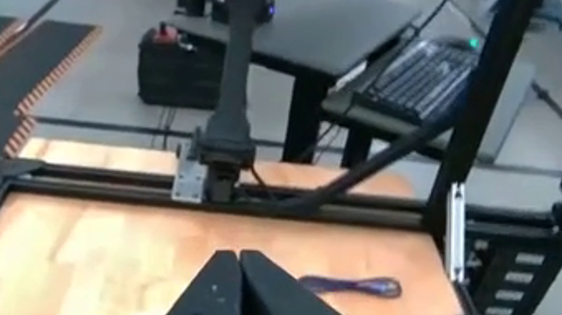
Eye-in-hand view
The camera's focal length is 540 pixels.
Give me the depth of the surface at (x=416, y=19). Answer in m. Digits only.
1.56

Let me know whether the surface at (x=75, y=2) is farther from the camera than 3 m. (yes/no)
Yes.

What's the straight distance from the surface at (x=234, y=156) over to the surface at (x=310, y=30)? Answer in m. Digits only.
0.59

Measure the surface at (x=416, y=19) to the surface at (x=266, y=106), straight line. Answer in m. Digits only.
1.70

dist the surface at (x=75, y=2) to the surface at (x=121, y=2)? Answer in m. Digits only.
0.39

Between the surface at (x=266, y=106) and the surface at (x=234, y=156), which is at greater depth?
surface at (x=266, y=106)

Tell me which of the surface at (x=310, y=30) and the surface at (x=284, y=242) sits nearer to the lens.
surface at (x=284, y=242)

